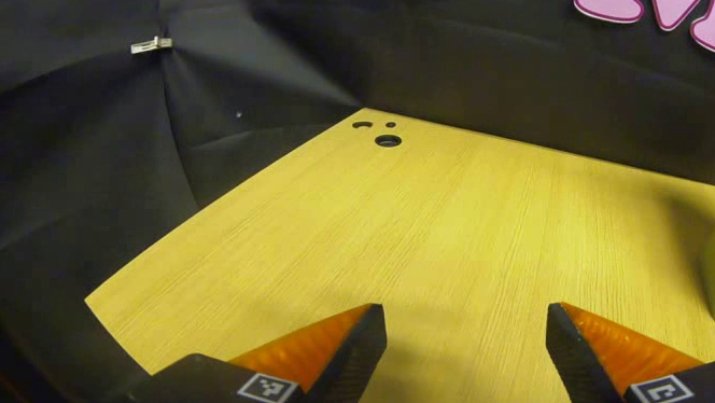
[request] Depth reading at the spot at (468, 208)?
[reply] around 0.505 meters
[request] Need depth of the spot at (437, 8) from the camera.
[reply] around 0.499 meters
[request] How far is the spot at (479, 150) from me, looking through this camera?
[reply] around 0.653 meters
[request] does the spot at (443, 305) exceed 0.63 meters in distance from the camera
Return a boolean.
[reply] false
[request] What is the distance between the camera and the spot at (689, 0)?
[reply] around 0.246 meters
